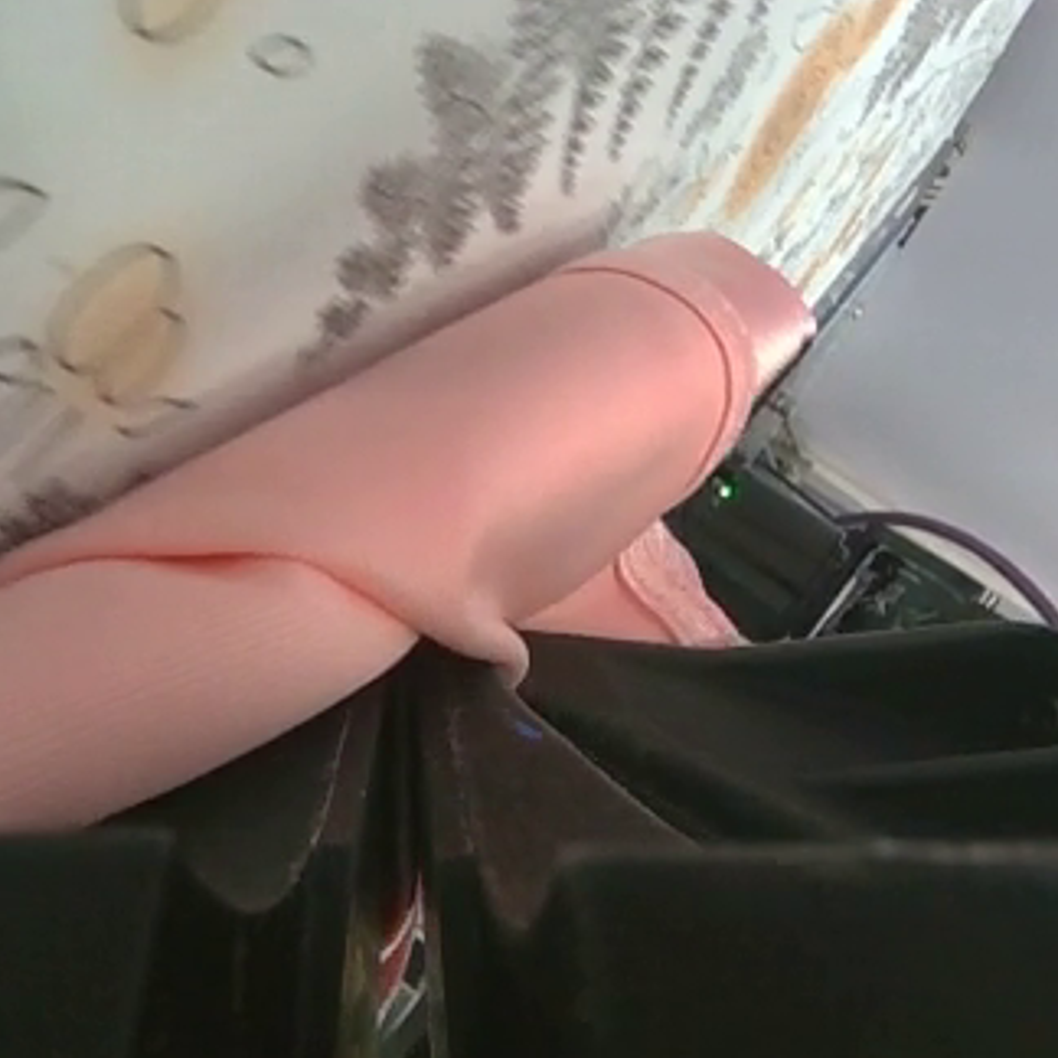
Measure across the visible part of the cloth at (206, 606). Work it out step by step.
Real size ≈ 2.2 cm
Opposite edges: (145, 487), (273, 734)
Size in pixels = √((273 − 145)² + (734 − 487)²) = 278 px
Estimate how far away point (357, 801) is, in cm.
8.7
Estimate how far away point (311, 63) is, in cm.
9.0
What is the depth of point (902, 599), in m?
0.498
